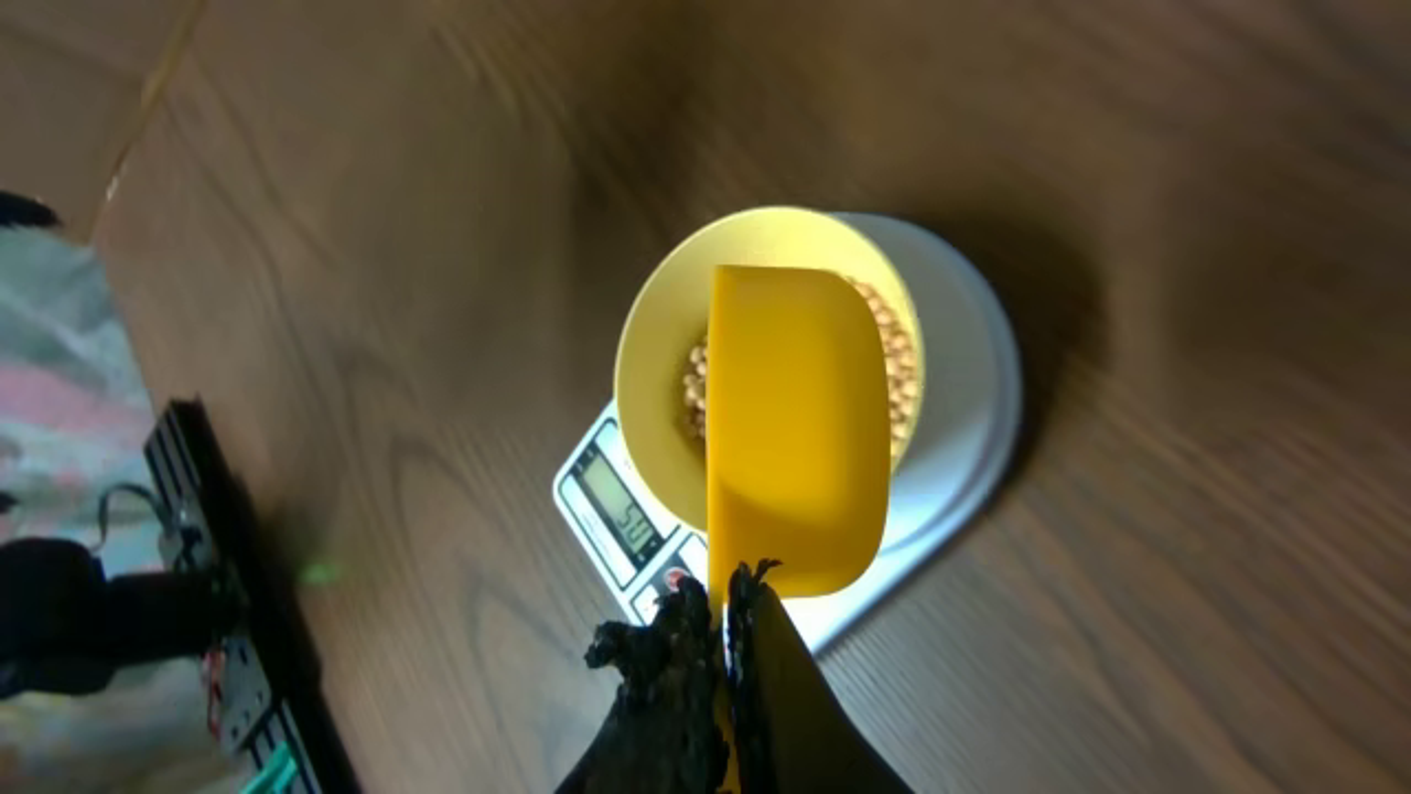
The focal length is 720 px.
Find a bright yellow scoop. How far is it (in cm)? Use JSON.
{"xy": [796, 395], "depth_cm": 11.1}
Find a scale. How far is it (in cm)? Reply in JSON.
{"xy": [644, 548], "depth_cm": 34.1}
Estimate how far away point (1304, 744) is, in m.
0.23
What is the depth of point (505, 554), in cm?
41.1
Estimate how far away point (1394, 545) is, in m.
0.22
